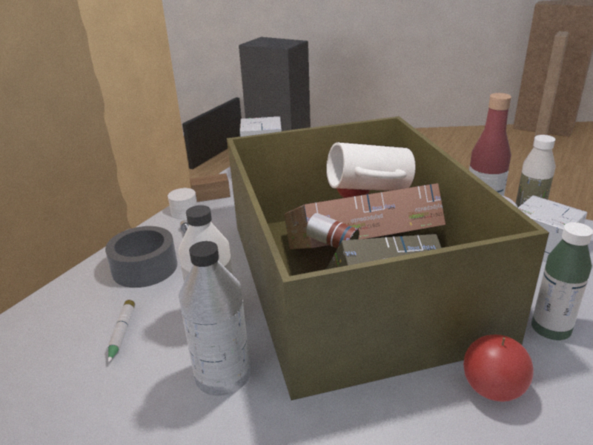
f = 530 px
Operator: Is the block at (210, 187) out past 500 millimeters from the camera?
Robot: yes
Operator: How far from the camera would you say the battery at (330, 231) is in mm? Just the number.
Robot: 669
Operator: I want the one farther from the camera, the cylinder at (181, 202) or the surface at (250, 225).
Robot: cylinder at (181, 202)
